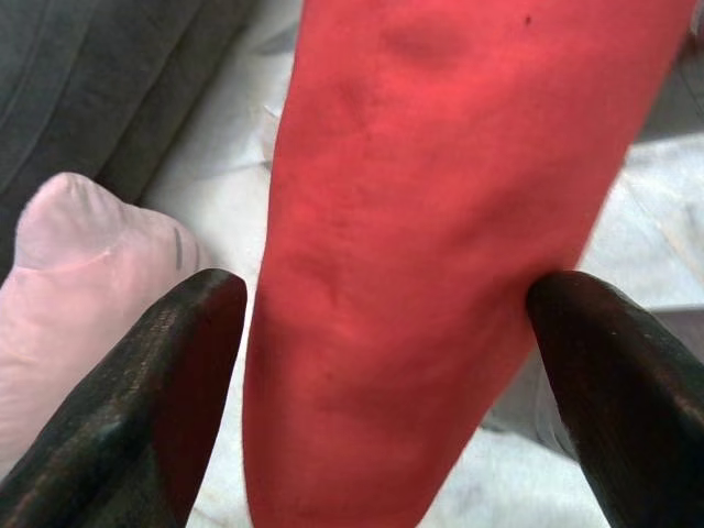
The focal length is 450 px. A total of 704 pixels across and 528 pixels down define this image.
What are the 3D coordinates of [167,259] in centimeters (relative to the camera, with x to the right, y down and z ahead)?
(-28.5, -0.4, 67.5)

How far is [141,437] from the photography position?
5.7cm

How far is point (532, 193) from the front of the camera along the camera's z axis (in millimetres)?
79

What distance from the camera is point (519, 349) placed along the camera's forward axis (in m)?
0.099

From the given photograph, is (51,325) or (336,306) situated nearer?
(336,306)

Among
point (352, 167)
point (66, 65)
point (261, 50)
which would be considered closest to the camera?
point (352, 167)

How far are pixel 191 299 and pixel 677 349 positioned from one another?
7.8 centimetres

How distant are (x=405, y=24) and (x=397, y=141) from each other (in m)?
0.019

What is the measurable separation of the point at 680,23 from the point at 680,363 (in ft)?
0.196

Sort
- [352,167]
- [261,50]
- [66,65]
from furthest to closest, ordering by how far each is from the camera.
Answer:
[261,50] → [66,65] → [352,167]

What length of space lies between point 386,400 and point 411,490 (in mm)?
27

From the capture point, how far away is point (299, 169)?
0.091 m

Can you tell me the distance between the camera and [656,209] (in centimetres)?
64.1

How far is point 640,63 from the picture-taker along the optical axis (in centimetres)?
7.8

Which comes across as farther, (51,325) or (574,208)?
(51,325)

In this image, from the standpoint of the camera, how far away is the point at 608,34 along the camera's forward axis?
0.242 ft

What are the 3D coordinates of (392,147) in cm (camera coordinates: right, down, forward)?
(0.6, -2.0, 7.7)

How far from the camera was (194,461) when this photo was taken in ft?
0.239

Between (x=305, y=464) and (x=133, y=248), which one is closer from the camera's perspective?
(x=305, y=464)

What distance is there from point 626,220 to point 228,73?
0.757 metres

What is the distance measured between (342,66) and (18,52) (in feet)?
2.003

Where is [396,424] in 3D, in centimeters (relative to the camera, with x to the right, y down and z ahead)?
(0.9, 3.4, 9.4)

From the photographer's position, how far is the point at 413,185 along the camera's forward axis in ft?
0.254
